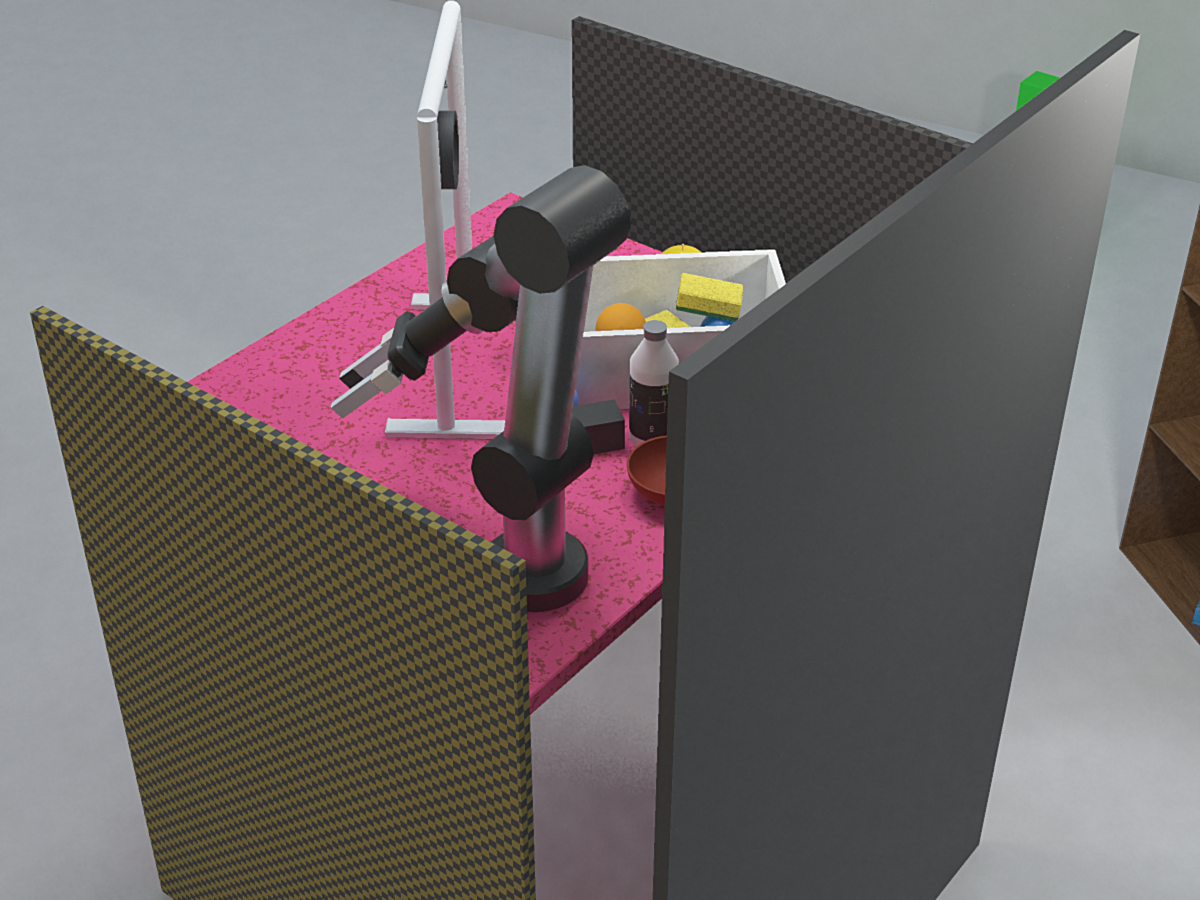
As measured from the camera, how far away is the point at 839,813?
2276 millimetres

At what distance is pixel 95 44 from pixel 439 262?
370.3 cm

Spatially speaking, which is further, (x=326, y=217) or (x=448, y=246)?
(x=326, y=217)

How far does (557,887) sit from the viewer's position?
286.0 centimetres

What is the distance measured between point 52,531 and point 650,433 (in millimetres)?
1752

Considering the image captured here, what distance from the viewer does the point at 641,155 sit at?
9.483 feet

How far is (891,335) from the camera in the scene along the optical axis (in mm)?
1815

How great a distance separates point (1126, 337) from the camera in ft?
13.63

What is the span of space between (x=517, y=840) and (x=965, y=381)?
746 millimetres

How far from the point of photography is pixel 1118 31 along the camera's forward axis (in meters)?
4.64

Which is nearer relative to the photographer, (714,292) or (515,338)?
(515,338)

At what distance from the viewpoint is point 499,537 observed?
2.12 m

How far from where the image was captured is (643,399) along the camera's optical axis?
2.27m

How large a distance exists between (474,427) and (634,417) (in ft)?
0.70

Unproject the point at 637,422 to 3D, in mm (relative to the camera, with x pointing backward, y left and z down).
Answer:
(-2293, -49, -36)

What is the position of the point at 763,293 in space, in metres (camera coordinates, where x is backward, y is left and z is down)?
(-2.518, -0.234, -0.224)
